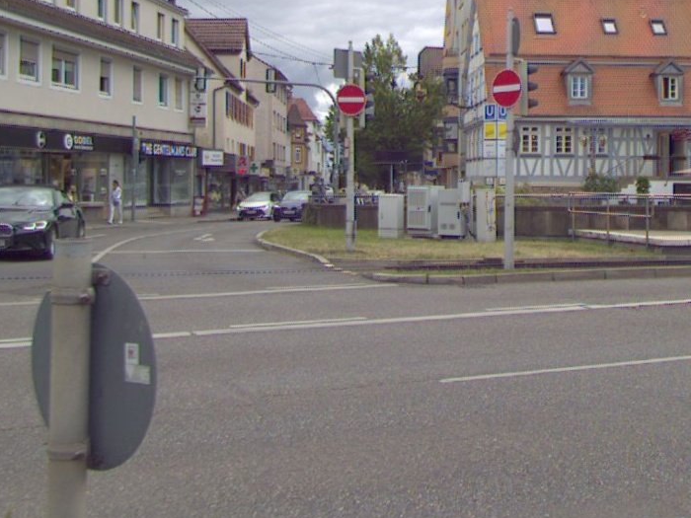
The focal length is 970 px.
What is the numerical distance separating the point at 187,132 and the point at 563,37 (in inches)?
769

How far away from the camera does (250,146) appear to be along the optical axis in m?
73.4

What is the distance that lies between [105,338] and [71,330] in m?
0.53

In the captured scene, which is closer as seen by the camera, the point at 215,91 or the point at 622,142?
the point at 622,142

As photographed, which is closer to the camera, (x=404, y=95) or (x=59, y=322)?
(x=59, y=322)

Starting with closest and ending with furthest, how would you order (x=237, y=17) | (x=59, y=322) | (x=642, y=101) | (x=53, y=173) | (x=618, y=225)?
(x=59, y=322) → (x=618, y=225) → (x=53, y=173) → (x=642, y=101) → (x=237, y=17)

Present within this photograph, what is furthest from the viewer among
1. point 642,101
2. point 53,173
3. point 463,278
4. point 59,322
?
point 642,101

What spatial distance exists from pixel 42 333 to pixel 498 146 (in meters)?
32.9

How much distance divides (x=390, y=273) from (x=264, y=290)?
8.18 feet

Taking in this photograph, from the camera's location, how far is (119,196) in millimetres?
39114

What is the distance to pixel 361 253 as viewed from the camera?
18.4m

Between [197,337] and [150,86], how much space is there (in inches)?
1475

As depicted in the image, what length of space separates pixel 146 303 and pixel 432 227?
13.8m

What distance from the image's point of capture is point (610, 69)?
46779mm

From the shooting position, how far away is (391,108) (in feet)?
190

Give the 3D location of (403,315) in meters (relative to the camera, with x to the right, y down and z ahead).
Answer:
(0.62, 0.55, 10.14)

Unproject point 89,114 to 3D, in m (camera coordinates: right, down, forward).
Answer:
(-10.05, -5.52, 38.81)

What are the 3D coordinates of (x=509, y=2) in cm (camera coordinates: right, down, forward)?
(871, -1303, 4997)

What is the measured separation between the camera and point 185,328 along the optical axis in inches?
366

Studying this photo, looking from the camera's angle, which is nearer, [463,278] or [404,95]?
[463,278]

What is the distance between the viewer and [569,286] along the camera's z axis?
13.0m

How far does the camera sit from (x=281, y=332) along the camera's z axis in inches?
360

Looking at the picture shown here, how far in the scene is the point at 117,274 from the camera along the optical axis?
561 inches
